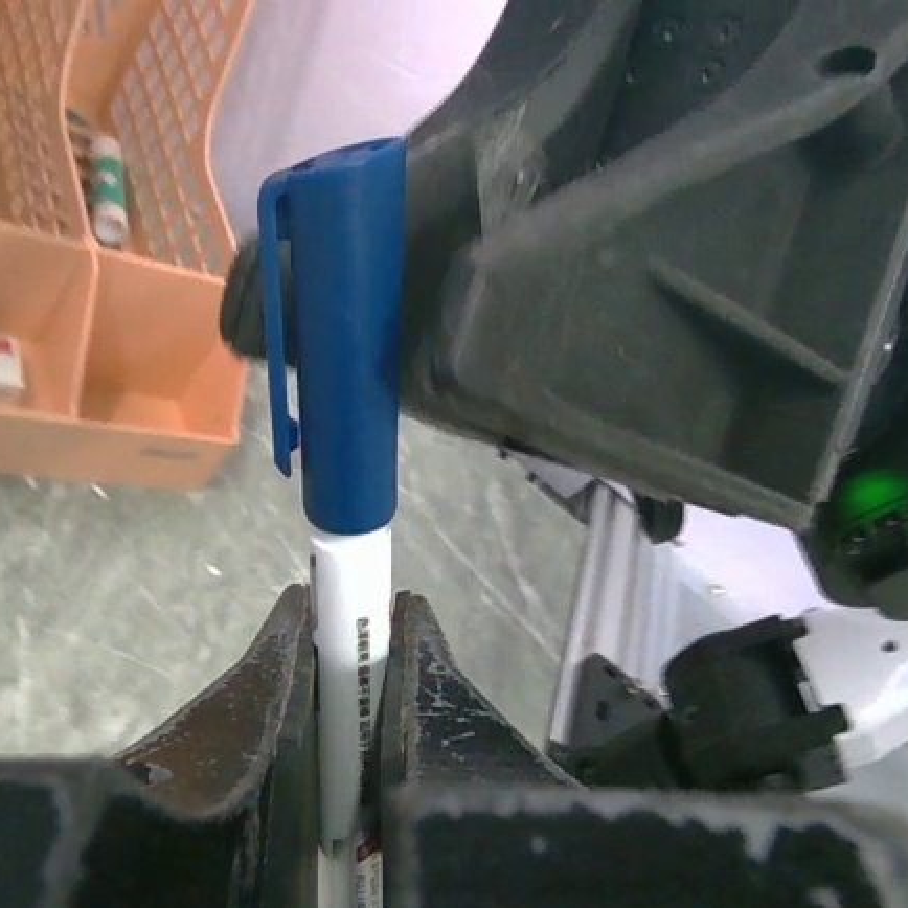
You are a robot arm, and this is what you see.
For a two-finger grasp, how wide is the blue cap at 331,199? 14 mm.
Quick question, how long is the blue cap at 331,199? 40 mm.
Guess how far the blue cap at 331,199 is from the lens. 84 mm.
